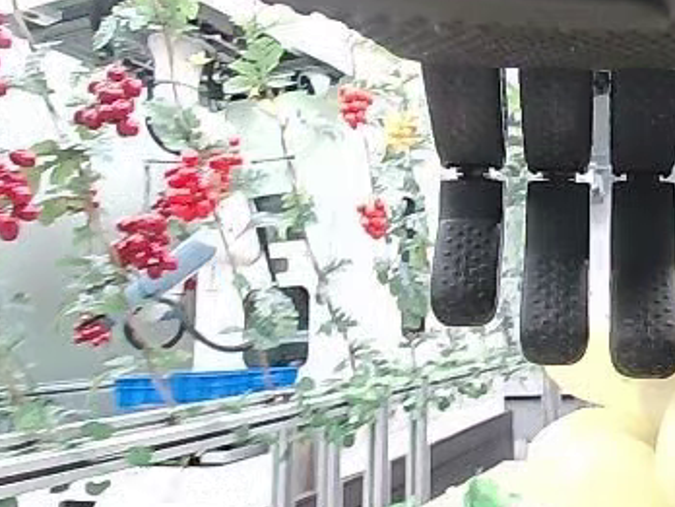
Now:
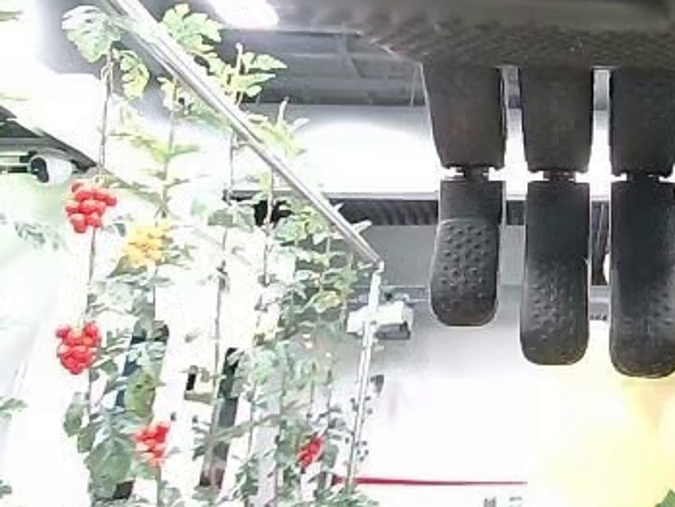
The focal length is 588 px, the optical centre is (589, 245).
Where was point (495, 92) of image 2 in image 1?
on the gripper
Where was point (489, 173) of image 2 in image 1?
on the gripper
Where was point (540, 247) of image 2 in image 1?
on the gripper
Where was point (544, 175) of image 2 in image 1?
on the gripper
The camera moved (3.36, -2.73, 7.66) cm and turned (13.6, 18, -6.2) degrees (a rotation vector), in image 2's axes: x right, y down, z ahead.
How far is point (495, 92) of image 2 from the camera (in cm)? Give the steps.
Match in image 1: it moves with the camera, so can't triangulate
Depth: about 12.2 cm
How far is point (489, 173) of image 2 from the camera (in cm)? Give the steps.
Match in image 1: it moves with the camera, so can't triangulate
Depth: about 13.7 cm
